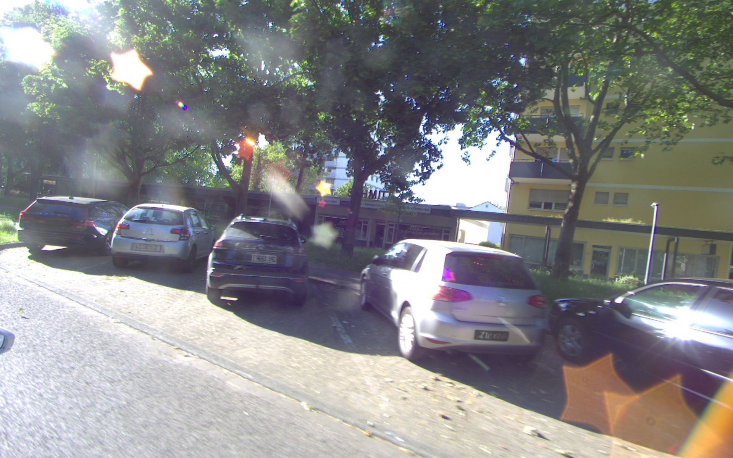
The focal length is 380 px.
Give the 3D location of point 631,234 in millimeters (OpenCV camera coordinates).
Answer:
(15093, -238, 21574)

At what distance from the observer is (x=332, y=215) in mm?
31882

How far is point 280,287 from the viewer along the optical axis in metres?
6.17

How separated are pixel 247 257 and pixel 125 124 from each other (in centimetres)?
1936

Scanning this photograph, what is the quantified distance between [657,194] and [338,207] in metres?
21.8

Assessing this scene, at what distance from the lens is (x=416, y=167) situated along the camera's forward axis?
1811cm

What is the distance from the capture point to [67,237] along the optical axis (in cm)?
908

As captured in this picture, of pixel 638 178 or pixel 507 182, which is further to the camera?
pixel 507 182

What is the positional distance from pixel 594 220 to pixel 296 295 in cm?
2382

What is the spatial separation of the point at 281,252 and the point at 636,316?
5.00 m

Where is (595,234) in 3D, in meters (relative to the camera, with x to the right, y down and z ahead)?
(14.63, -0.29, 24.27)

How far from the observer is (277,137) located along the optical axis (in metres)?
11.2

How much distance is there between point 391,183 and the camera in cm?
1842

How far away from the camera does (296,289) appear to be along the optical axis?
633 cm

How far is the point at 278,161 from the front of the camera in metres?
58.1

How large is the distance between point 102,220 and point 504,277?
1012 cm

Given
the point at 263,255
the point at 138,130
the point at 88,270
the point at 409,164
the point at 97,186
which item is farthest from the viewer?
the point at 97,186

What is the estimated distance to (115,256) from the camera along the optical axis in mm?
8233

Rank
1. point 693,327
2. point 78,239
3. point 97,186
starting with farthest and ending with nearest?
point 97,186, point 78,239, point 693,327

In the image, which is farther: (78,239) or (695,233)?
(695,233)

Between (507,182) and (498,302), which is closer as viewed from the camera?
(498,302)

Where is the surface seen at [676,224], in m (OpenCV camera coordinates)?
(18.26, -0.81, 22.32)

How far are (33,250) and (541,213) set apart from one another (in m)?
26.2
